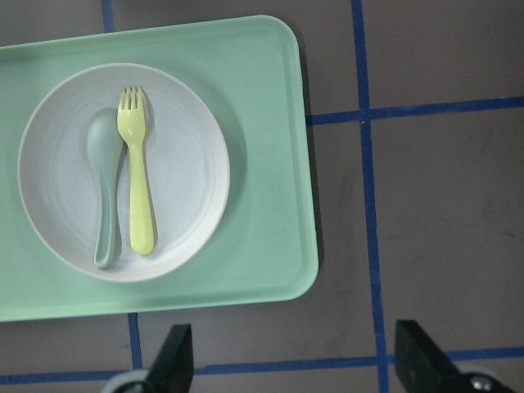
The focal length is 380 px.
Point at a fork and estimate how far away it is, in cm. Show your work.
Position in the image: (129, 118)
Edge pixels: (128, 86), (142, 255)
Apparent size = √((142 − 128)² + (255 − 86)²) = 170 px
Actual size ≈ 16.3 cm
Depth = focal length × actual size / apparent size = 380 × 16.3 / 170 = 36.4 cm
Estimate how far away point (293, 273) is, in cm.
37.0
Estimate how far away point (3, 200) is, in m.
0.38
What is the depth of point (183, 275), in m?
0.38
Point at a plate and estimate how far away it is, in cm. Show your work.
Position in the image: (186, 151)
Edge pixels: (124, 63), (124, 281)
Apparent size = 281 − 63 = 218 px
Actual size ≈ 20.3 cm
Depth = focal length × actual size / apparent size = 380 × 20.3 / 218 = 35.4 cm
